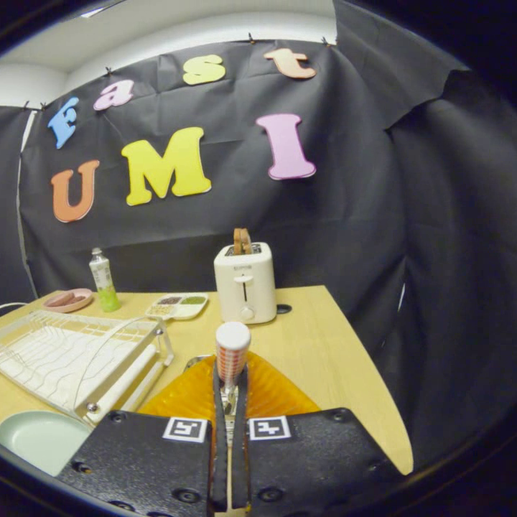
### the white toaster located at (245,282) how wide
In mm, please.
116 mm

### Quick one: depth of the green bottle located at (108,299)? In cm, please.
61.9 cm

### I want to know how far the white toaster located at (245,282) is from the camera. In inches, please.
18.0 in

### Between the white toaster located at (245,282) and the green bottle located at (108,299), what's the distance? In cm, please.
43.7 cm

